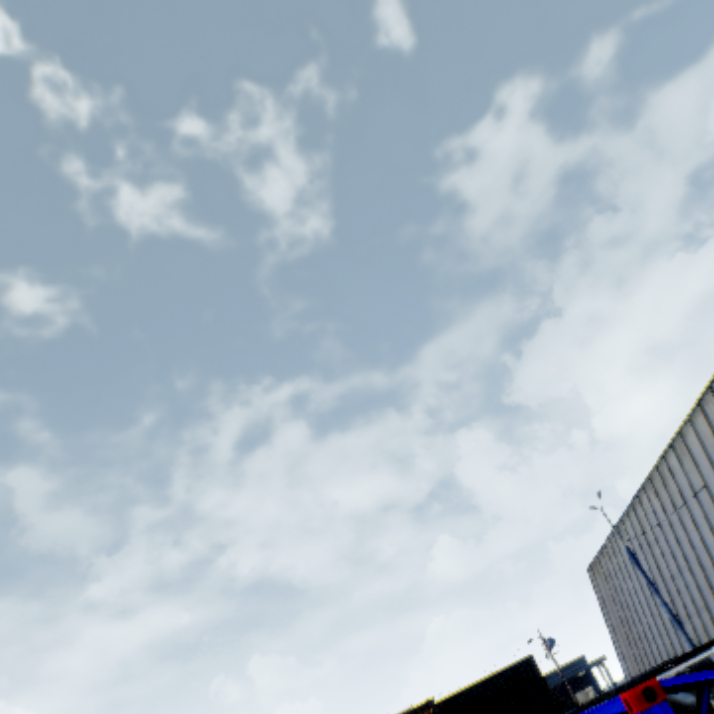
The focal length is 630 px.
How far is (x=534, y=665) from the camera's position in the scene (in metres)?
31.8

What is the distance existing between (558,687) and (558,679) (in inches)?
213

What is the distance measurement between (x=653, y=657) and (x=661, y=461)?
16010 mm

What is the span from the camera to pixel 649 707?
156 inches

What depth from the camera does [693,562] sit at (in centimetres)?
3203

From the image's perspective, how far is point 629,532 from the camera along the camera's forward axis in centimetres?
4056

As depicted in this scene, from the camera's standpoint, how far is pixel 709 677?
4.08 metres

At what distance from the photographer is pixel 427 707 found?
29.3 m

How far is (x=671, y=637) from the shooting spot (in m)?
36.9

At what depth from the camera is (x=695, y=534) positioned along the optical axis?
31.2m

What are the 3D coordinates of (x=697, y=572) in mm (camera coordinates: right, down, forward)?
(17621, 11234, 31792)

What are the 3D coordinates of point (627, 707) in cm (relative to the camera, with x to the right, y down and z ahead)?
(182, 237, 411)

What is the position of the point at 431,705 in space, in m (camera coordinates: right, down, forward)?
(3.57, 16.58, 29.22)

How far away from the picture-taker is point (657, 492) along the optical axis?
114 feet
